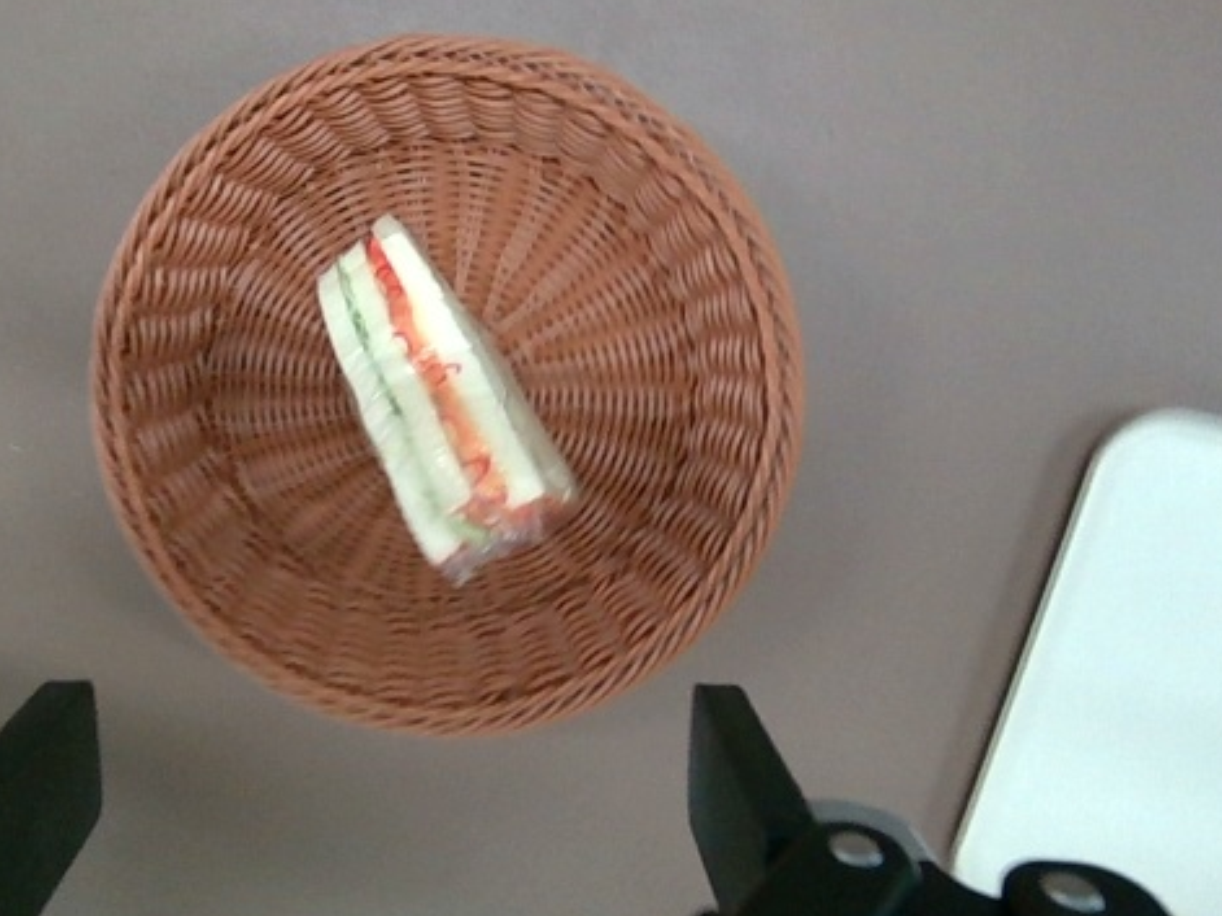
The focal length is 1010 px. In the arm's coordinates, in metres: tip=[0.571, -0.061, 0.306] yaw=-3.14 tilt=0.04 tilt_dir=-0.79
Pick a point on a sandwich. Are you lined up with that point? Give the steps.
Sandwich: at (439, 403)
Spot straight below the gripper: (453, 450)
Error right in the picture ~ -0.006 m
Error up in the picture ~ 0.015 m
Picture right, in the arm's axes = (cos(yaw), sin(yaw)) = (cos(-3.14), sin(-3.14)) = (-1.000, -0.002)
Picture up, in the arm's axes = (-sin(yaw), cos(yaw)) = (0.002, -1.000)
Move = error right * picture right + error up * picture up = -0.006 * (-1.000, -0.002) + 0.015 * (0.002, -1.000) = (0.006, -0.015) m
Target = tip + move = (0.571, -0.061) + (0.006, -0.015) = (0.577, -0.076) m
Length of the move = sqrt(0.006**2 + (-0.015)**2) = 0.016 m
Lined up (within 0.02 m)? 0.016 < 0.02, so yes
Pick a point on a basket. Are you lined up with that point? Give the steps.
Basket: at (678, 286)
Spot straight below the gripper: (453, 450)
Error right in the picture ~ 0.095 m
Error up in the picture ~ 0.052 m
Picture right, in the arm's axes = (cos(yaw), sin(yaw)) = (cos(-3.14), sin(-3.14)) = (-1.000, -0.002)
Picture up, in the arm's axes = (-sin(yaw), cos(yaw)) = (0.002, -1.000)
Move = error right * picture right + error up * picture up = 0.095 * (-1.000, -0.002) + 0.052 * (0.002, -1.000) = (-0.095, -0.052) m
Target = tip + move = (0.571, -0.061) + (-0.095, -0.052) = (0.476, -0.113) m
Length of the move = sqrt((-0.095)**2 + (-0.052)**2) = 0.108 m
Lined up (within 0.02 m)? 0.108 >= 0.02, so no
